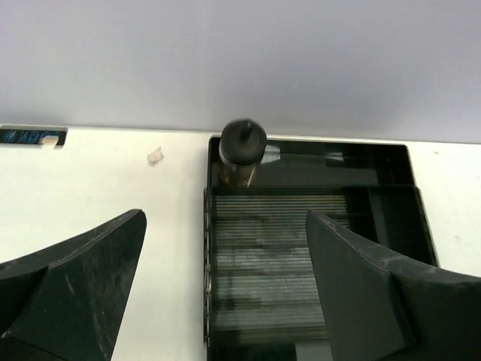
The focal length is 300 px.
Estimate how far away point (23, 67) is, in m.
0.374
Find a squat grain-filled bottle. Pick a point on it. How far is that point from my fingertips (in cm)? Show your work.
Where the fingertips would meet: pixel (224, 216), depth ≈ 14.9 cm
Squat grain-filled bottle: pixel (243, 137), depth ≈ 39.4 cm
Forward = object depth - fingertip depth = 39.4 - 14.9 = 24.5 cm
Right of the fingertips ≈ 1.6 cm
Down from the fingertips ≈ -7.8 cm
Distance = √(forward² + right² + down²) = √(24.5² + 1.6² + (-7.8)²) = 25.8 cm
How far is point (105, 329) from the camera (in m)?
0.108
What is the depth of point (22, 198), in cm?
45.3
